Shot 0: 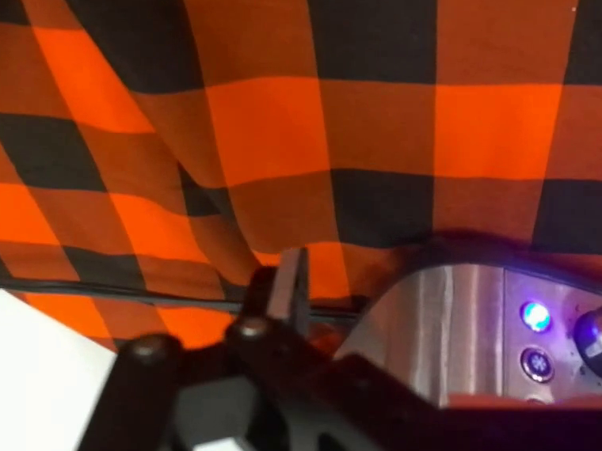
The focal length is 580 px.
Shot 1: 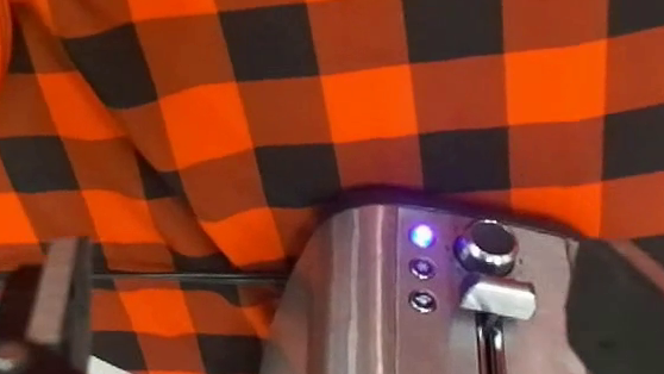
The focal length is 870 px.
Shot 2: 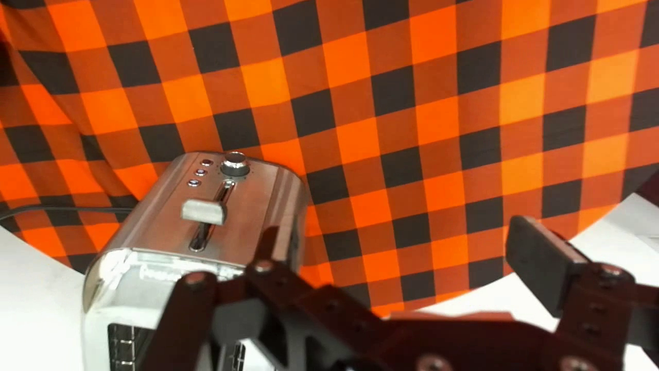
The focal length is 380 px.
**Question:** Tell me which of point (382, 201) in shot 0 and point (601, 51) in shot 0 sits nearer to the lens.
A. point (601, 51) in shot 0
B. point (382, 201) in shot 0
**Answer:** A.

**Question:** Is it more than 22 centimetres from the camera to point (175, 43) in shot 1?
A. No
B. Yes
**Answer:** B.

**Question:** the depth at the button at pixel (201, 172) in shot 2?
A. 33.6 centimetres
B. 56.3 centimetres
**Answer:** A.

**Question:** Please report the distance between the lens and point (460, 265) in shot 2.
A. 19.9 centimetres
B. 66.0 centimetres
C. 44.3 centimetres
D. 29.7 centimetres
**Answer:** C.

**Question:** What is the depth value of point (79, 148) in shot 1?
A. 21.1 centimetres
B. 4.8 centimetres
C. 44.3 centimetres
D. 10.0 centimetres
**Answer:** C.

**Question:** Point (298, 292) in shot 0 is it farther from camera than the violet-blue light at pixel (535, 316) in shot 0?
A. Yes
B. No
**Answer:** B.

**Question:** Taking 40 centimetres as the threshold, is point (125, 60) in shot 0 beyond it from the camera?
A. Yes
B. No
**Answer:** B.

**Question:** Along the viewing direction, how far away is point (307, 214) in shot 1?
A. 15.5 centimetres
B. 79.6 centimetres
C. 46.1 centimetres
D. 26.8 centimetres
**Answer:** C.

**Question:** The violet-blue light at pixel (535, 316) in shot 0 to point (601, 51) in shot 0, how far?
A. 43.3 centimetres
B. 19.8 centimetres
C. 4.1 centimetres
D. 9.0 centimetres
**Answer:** D.

